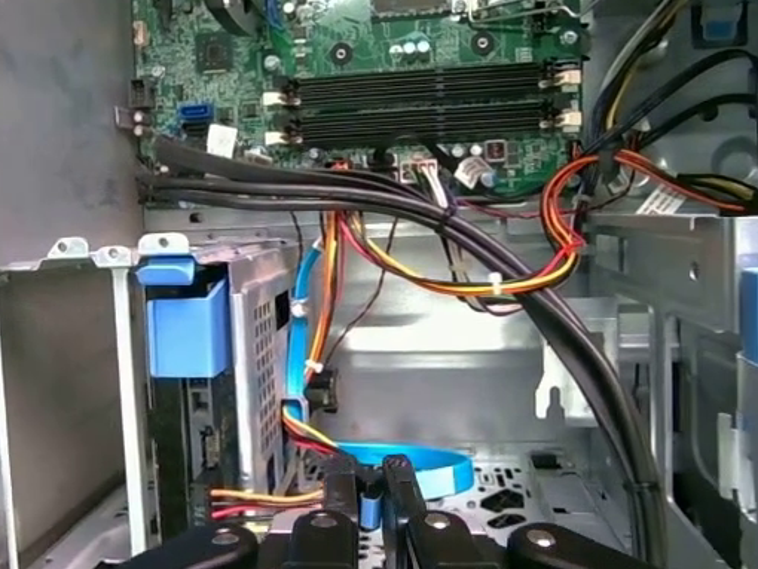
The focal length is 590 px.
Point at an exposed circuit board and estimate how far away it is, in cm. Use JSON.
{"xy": [305, 28], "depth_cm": 32.0}
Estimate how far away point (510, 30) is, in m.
0.30
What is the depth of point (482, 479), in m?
0.31
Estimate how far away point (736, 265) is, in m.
0.16
